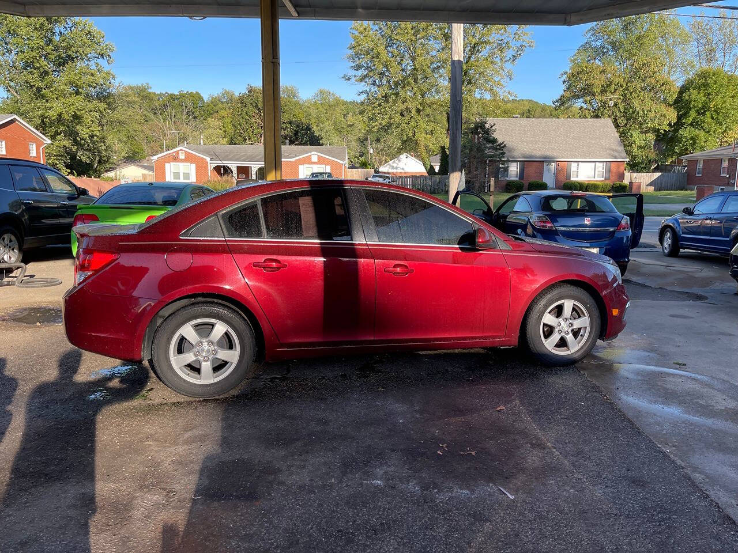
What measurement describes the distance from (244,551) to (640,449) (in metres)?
2.62

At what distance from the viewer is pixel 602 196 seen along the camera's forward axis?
10.2m

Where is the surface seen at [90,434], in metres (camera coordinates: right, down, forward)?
(-1.91, 1.08, 3.96)

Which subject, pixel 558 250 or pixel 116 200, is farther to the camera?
pixel 116 200

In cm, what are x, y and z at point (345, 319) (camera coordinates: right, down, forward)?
(-19, 36, 479)

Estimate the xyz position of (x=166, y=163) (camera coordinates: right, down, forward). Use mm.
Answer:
(-19665, -10969, 56219)

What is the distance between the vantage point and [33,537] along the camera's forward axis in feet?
9.16

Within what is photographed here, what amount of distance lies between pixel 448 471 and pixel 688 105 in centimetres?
6606

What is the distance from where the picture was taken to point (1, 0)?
10734 mm

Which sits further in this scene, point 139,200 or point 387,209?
point 139,200

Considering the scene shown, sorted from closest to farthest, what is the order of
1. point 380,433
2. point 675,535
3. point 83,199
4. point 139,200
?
1. point 675,535
2. point 380,433
3. point 139,200
4. point 83,199

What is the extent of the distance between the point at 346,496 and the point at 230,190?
2.77 metres

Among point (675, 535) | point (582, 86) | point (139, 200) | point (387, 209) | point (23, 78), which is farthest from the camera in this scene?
point (582, 86)

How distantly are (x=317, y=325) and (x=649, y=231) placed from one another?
18.6m

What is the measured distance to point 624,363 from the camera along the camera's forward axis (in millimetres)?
5676

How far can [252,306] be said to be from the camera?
15.0 ft

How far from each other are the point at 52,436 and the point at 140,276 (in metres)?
1.27

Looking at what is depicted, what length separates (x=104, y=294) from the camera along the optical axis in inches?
176

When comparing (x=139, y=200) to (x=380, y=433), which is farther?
(x=139, y=200)

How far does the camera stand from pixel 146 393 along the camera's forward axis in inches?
187

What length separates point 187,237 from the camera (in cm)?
458

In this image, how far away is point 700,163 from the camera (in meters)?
51.0

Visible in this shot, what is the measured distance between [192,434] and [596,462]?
2671mm
